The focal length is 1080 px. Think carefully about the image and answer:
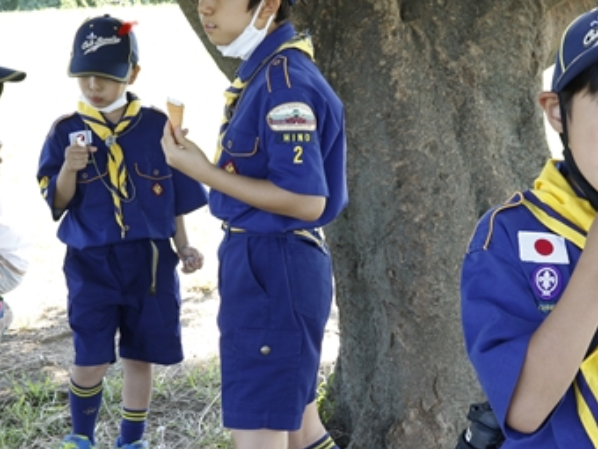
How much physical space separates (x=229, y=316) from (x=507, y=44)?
1.68 m

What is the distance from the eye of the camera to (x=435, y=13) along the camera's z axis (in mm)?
4043

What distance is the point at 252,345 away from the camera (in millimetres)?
3119

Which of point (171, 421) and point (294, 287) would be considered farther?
point (171, 421)

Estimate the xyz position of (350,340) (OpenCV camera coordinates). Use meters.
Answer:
(0.21, 0.46, 4.33)

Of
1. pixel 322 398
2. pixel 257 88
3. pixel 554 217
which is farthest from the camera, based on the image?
pixel 322 398

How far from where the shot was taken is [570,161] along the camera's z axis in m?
1.96

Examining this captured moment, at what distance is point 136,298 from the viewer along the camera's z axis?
4222mm

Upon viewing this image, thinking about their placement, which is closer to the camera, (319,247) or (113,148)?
(319,247)

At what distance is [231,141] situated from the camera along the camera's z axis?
312 cm

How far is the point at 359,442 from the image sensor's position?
13.5 feet

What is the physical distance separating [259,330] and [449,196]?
3.75 ft

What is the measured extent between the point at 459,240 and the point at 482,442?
1.97m

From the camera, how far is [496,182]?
4.03m

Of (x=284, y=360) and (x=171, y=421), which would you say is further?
(x=171, y=421)

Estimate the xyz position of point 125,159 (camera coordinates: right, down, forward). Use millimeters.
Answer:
(-657, -247, 4109)

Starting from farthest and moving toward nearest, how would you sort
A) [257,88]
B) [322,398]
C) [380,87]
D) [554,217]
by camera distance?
[322,398]
[380,87]
[257,88]
[554,217]

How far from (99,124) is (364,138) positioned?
101cm

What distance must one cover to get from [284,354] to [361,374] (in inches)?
47.4

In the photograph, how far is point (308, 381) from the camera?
3182mm

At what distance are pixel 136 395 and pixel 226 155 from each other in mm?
1556

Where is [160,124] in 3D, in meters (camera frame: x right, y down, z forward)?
(-0.54, -0.39, 4.21)

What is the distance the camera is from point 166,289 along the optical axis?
423 cm
